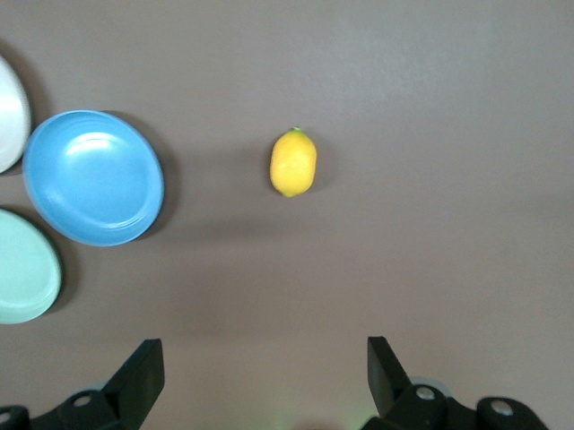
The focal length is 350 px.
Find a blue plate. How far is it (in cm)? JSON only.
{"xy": [94, 176], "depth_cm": 52.0}
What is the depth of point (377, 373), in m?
0.134
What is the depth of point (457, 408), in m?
0.104
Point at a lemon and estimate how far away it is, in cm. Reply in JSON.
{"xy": [293, 161], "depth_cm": 44.7}
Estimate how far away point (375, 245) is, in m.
0.541
